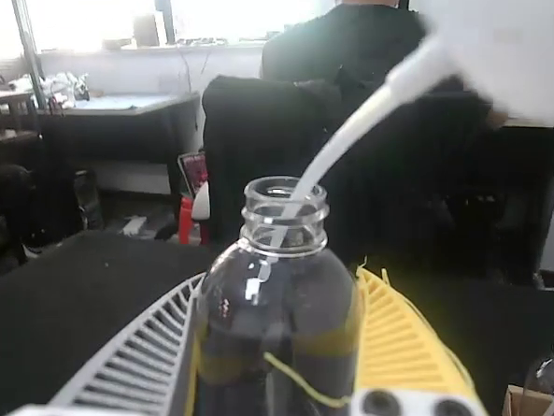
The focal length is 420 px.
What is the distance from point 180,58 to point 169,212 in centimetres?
93.9

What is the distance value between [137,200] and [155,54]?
0.903 meters

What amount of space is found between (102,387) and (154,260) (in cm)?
48.5

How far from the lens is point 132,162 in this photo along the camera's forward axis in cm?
257.2

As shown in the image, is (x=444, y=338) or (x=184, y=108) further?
(x=184, y=108)

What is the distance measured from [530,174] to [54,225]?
2.166 m

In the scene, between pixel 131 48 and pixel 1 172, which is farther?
pixel 131 48

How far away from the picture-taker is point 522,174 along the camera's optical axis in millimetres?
1667

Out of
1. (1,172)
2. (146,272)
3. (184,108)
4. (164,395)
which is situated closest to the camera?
(164,395)

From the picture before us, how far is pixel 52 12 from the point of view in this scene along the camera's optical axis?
2.820 meters

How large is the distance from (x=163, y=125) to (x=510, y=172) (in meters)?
1.751

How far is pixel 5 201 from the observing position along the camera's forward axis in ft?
6.119

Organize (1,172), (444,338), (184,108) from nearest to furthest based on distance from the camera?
(444,338)
(1,172)
(184,108)

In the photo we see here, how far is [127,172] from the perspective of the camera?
260.6cm

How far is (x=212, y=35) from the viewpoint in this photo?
8.337 ft

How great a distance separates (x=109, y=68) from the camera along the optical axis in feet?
8.960

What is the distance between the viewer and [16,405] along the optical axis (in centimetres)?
33.2

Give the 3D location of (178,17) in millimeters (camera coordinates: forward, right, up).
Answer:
(2576, -597, 1159)

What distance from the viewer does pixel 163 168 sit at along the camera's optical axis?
2.540 meters

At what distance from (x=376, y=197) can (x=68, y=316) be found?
45.2cm

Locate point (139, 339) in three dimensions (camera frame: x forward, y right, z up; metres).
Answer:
(0.093, -0.030, -0.029)

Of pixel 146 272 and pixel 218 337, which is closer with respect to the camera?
pixel 218 337

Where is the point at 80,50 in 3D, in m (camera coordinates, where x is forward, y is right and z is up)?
(2.794, -1.295, 1.036)
